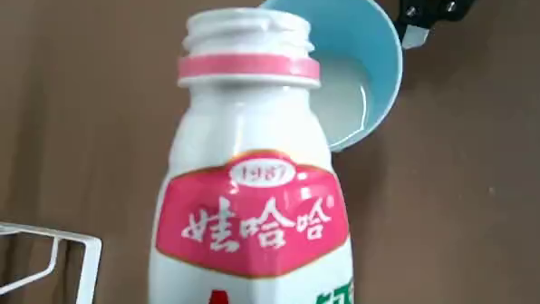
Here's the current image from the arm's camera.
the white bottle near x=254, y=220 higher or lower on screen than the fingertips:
Higher.
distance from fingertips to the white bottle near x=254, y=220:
8.4 cm.
